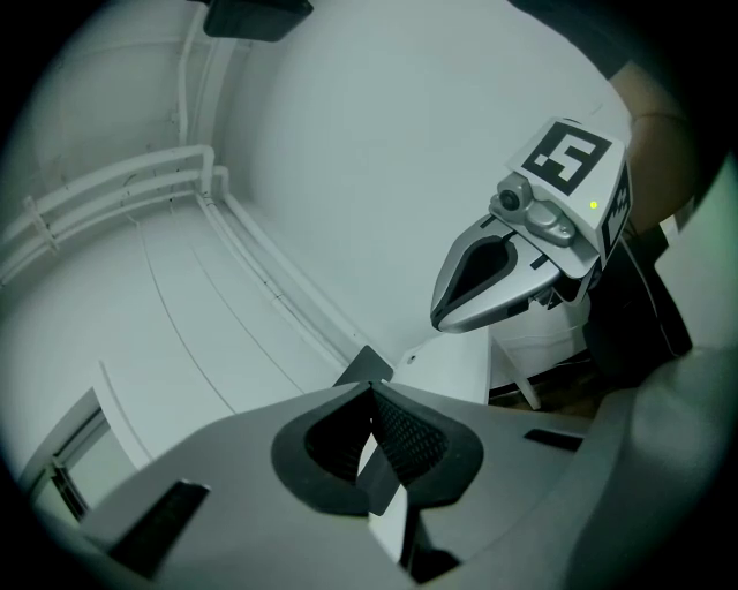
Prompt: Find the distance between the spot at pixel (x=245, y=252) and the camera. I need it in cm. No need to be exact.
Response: 99 cm

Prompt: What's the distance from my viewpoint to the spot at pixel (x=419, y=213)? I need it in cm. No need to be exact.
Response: 77 cm

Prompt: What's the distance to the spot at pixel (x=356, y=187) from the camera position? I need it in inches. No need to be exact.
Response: 34 in

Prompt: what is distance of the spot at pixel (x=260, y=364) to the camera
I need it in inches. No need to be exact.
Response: 31 in

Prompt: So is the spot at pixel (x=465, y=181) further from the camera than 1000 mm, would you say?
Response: No

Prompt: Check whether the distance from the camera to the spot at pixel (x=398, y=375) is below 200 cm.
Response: Yes

